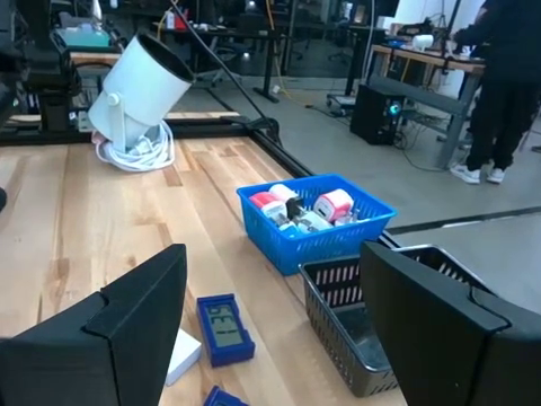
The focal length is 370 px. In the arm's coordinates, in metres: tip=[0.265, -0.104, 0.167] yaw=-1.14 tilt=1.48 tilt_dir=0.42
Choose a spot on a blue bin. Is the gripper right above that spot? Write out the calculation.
Blue bin: pixel (327, 244)
Where the gripper would land: below the picture
Offset right in the picture: about 0.081 m
Offset up in the picture: about 0.231 m
Picture right, in the arm's axes = (cos(yaw), sin(yaw)) = (cos(-1.14), sin(-1.14)) = (0.418, -0.909)
Picture up, in the arm's axes = (-sin(yaw), cos(yaw)) = (0.909, 0.418)
Move = offset right * picture right + offset up * picture up = 0.081 * (0.418, -0.909) + 0.231 * (0.909, 0.418) = (0.244, 0.023) m
New position = tip + move = (0.265, -0.104) + (0.244, 0.023) = (0.509, -0.081) m
Distance to move = sqrt(0.244^2 + 0.023^2) = 0.245 m
Lined up (within 0.02 m)? 0.245 >= 0.02, so no
